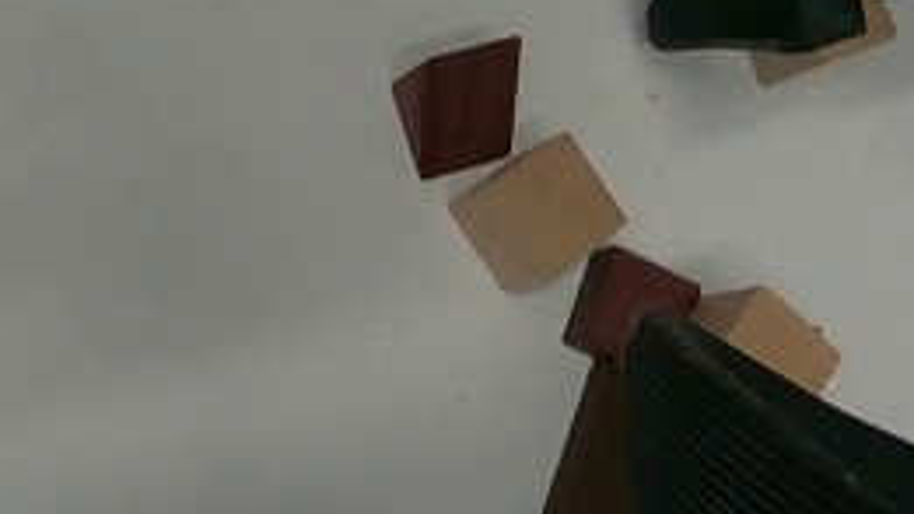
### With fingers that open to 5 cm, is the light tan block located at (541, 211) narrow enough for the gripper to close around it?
yes

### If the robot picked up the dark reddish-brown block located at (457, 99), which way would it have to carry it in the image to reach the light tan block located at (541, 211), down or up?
down

